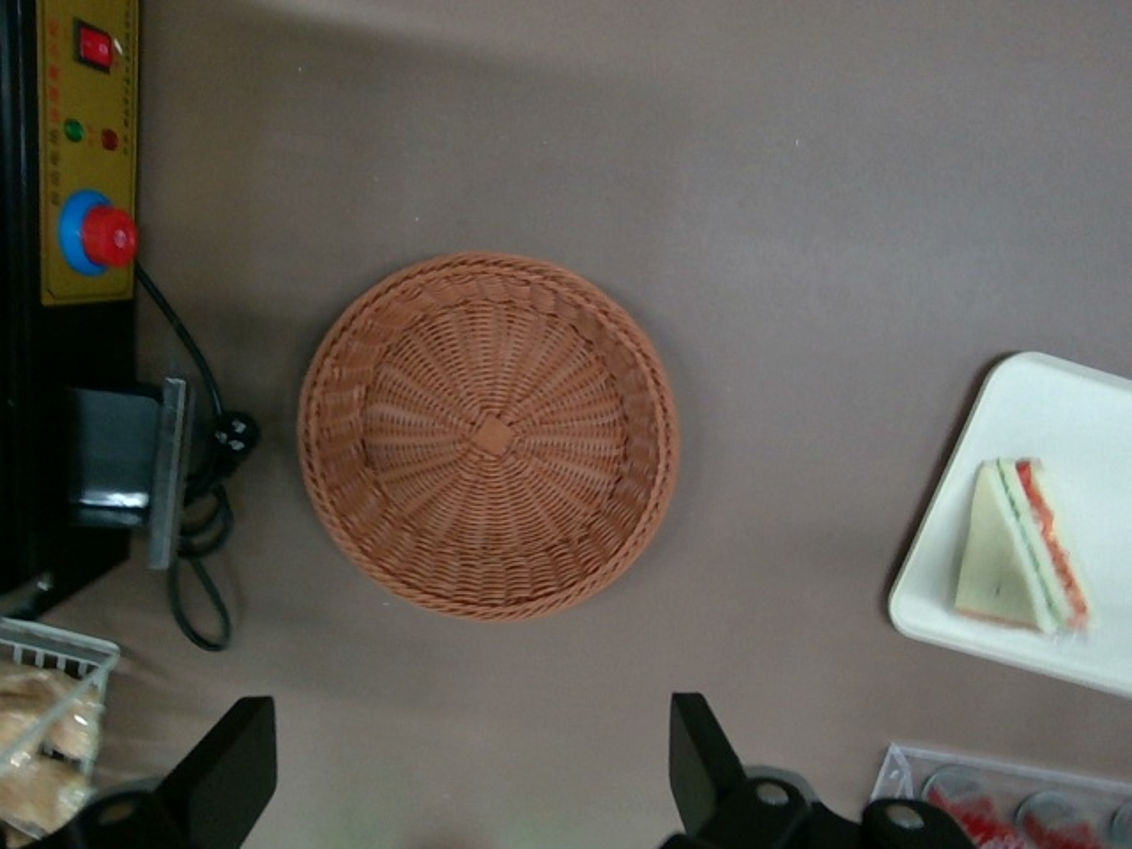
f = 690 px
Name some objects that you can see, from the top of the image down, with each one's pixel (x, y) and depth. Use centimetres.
white square plate: [1078, 420]; 56.8 cm
brown wicker basket: [490, 437]; 56.1 cm
sandwich: [1017, 570]; 58.4 cm
white plastic basket: [87, 660]; 60.1 cm
packaged bread: [41, 795]; 60.2 cm
clear plastic container: [998, 803]; 65.6 cm

